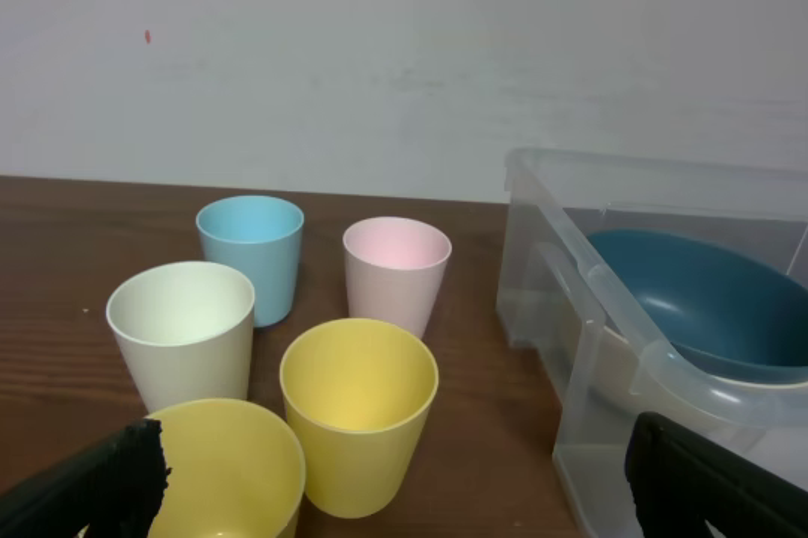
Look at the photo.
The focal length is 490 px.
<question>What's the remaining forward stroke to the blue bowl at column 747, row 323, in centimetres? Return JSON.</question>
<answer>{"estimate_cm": 22.6}</answer>
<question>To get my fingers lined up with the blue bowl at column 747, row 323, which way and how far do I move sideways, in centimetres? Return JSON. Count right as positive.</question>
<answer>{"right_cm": 26.2}</answer>
